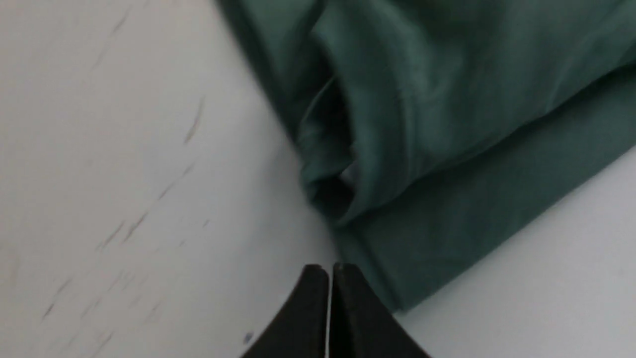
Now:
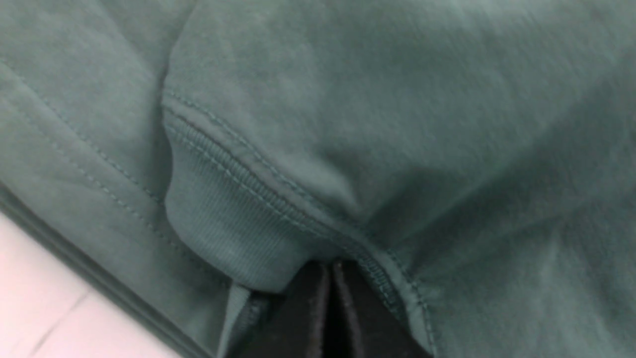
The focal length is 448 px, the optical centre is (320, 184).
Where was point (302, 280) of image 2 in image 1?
on the gripper
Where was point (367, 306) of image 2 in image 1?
on the gripper
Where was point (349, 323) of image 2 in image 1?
on the gripper
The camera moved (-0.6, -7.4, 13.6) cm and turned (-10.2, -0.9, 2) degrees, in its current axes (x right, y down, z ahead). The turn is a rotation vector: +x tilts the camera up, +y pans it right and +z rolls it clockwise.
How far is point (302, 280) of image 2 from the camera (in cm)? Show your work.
Same point in image 1: it moves with the camera, so can't triangulate
Estimated depth ≈ 10.3 cm
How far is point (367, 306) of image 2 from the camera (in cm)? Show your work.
Same point in image 1: it moves with the camera, so can't triangulate
Estimated depth ≈ 9.2 cm
